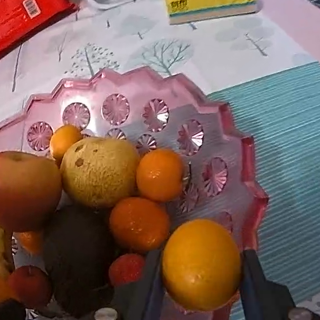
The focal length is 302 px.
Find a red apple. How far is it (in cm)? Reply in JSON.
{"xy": [20, 191], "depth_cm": 17.8}
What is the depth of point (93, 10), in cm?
50.2
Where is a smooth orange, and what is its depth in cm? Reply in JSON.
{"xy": [201, 265], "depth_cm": 10.1}
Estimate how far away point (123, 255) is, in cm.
19.7
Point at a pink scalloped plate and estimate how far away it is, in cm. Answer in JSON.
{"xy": [250, 156], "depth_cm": 19.0}
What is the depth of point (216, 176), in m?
0.213
